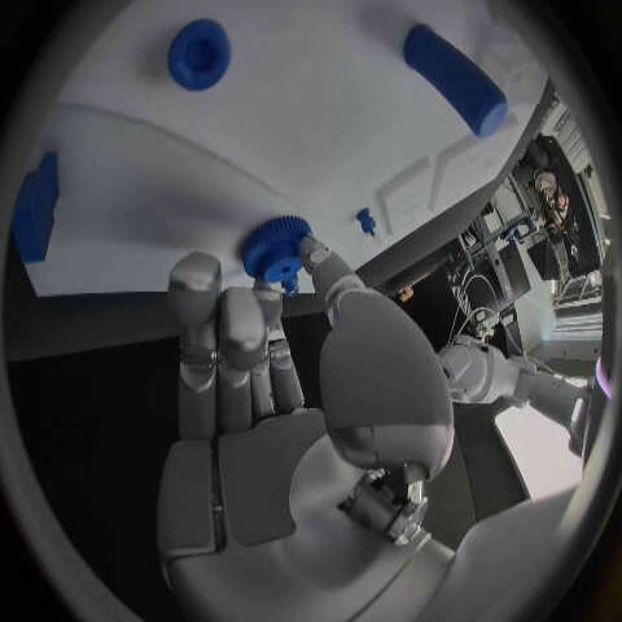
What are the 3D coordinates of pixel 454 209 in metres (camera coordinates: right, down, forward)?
(0.270, -0.148, 0.230)

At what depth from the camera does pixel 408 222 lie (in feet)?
0.636

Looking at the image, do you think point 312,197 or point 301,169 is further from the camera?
point 312,197

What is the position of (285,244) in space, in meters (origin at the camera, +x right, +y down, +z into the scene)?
(-0.015, -0.039, 0.125)

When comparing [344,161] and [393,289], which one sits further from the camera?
[393,289]

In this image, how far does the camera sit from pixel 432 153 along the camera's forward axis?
0.307 feet

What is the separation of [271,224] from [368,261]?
0.749 feet

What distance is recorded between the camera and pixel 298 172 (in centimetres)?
7.6

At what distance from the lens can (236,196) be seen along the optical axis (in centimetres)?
8.3

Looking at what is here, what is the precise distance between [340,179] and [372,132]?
0.113ft

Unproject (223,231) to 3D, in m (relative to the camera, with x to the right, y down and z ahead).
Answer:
(-0.053, -0.041, 0.100)

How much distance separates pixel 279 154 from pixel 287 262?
0.231 feet

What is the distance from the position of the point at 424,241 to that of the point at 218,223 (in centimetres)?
44.9

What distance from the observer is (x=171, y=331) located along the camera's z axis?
0.656 feet

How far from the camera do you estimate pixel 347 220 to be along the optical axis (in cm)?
15.3

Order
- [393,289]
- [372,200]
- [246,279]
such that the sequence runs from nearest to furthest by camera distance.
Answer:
[372,200]
[246,279]
[393,289]

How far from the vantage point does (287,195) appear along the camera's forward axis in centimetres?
8.7

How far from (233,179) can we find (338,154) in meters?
0.054

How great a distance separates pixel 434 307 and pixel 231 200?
3.045 m

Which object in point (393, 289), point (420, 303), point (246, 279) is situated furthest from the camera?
point (420, 303)

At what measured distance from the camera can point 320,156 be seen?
72mm

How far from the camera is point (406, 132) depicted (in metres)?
0.073

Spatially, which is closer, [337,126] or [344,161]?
[337,126]
